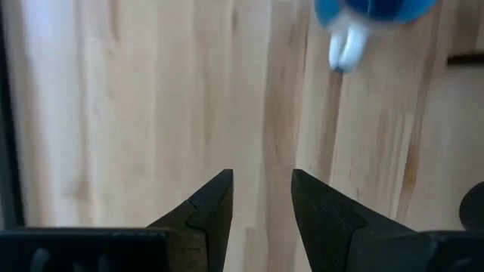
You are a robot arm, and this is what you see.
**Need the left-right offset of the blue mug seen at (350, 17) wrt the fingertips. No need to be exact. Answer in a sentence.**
Centering the tool tip on the blue mug seen at (350, 17) calls for a sideways translation of 0.07 metres right.

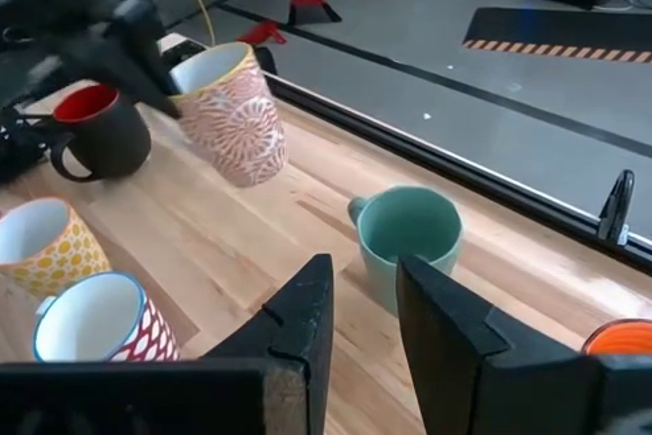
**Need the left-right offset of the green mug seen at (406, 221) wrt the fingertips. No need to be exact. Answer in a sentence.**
Centering the tool tip on the green mug seen at (406, 221) calls for a sideways translation of 0.06 metres right.

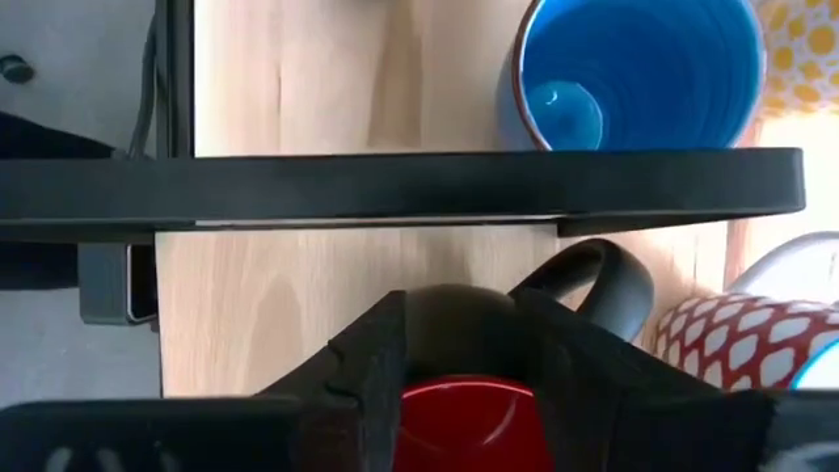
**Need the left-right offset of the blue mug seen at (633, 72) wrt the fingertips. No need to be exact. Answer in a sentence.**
Centering the tool tip on the blue mug seen at (633, 72) calls for a sideways translation of 0.09 metres right.

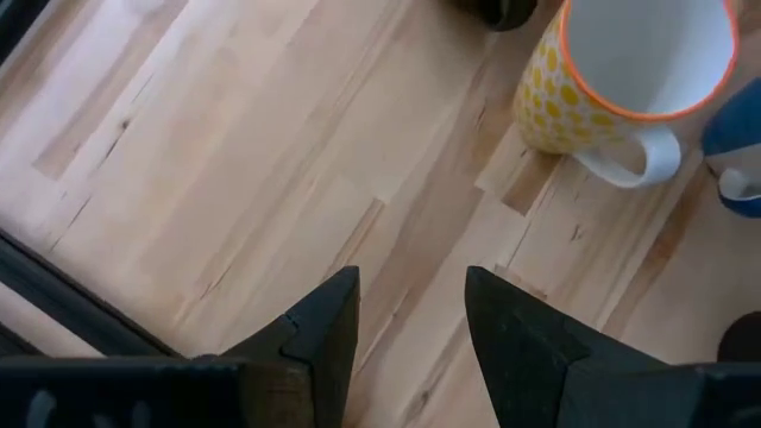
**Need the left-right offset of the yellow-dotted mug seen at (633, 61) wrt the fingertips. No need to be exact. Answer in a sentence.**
Centering the tool tip on the yellow-dotted mug seen at (633, 61) calls for a sideways translation of 0.15 metres right.

